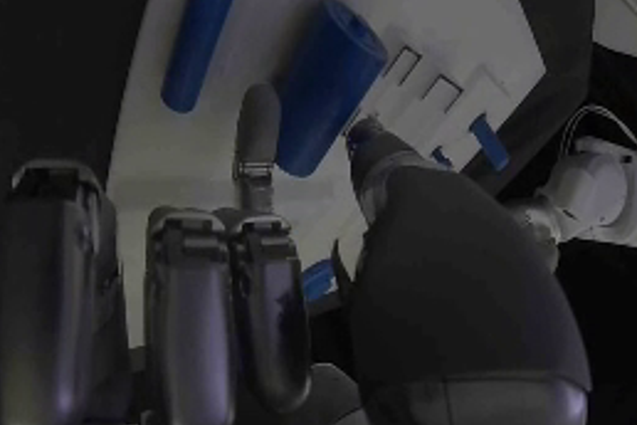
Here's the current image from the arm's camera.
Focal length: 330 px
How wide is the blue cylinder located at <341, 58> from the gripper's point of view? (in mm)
30 mm

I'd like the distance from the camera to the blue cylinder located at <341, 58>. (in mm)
120 mm

